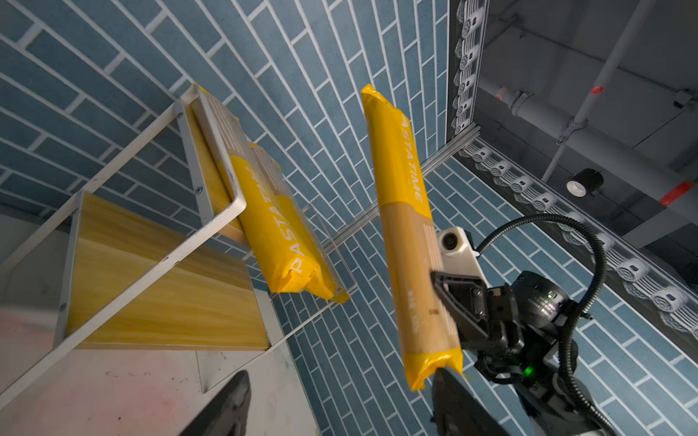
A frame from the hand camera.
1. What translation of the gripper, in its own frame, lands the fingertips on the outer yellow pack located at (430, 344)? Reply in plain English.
You'd move 7.5 cm right, 7.2 cm down and 7.8 cm forward.
